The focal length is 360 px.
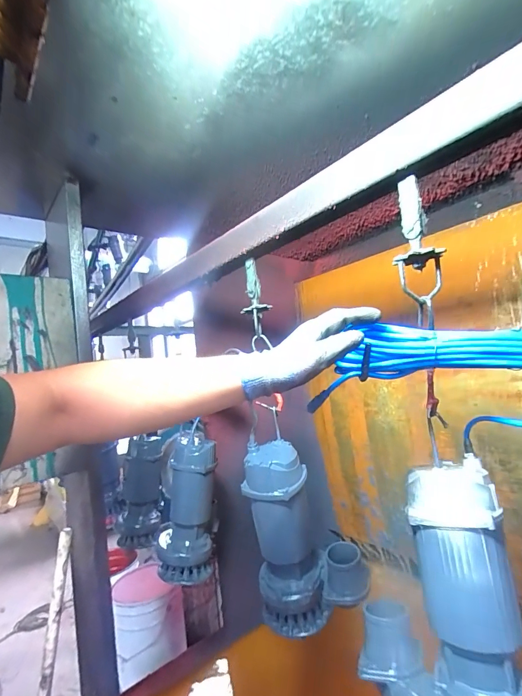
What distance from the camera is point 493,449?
114.6cm

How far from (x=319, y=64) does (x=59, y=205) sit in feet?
2.921

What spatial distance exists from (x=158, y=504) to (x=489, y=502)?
46.81 inches

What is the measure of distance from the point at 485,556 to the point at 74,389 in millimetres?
575

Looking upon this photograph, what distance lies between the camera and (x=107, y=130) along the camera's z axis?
83.8 cm

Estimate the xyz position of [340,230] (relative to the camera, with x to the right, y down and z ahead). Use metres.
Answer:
(0.341, -0.503, 1.537)

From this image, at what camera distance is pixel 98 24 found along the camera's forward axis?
1.900 feet

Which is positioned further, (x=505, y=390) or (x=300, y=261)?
(x=300, y=261)

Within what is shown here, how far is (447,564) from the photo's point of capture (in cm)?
50.4

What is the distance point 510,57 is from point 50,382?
2.176 ft

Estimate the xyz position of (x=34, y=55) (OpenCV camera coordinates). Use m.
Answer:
(-0.201, -0.260, 0.319)

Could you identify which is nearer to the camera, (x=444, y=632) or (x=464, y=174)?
(x=444, y=632)

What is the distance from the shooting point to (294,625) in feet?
2.544

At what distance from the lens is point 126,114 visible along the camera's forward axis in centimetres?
79.3

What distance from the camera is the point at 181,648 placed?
1383 mm

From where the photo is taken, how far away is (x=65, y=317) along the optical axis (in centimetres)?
92.1

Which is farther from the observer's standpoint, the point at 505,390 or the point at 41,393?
the point at 505,390

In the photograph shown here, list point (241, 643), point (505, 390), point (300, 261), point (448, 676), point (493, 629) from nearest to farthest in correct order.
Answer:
point (493, 629) < point (448, 676) < point (505, 390) < point (241, 643) < point (300, 261)

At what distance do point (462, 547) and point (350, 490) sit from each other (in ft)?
3.803

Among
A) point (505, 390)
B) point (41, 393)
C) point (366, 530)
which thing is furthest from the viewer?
point (366, 530)

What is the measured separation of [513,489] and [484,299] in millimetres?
601

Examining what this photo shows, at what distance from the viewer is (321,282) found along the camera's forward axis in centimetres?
169.5

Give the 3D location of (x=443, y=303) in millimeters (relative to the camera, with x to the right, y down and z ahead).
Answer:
(631, -155, 1242)
